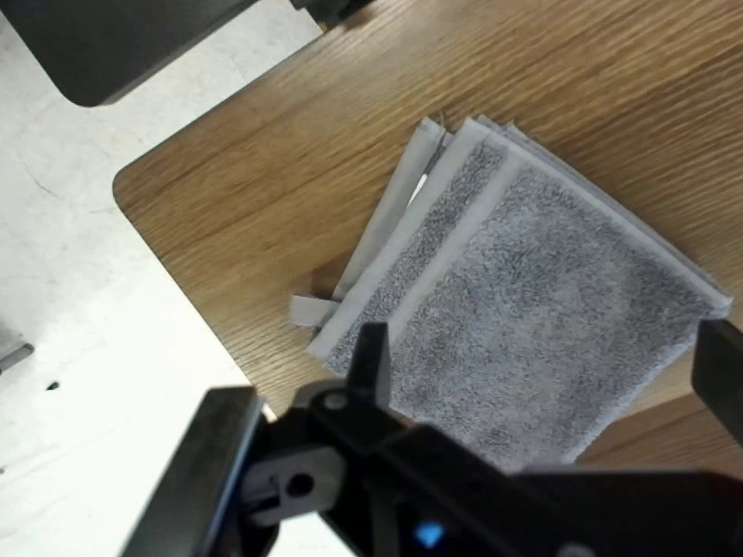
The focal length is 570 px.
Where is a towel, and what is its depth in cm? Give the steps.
Pixel: (534, 294)
Endpoints: (402, 213), (618, 416)
Size in the image = √((618 - 402)² + (416 - 213)²) = 296 px
Actual size ≈ 16.2 cm
Distance = focal length · actual size / size in the image = 570 · 16.2 / 296 = 31.2 cm
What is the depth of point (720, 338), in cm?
14.9
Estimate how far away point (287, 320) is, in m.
0.363
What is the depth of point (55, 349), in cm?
121.0
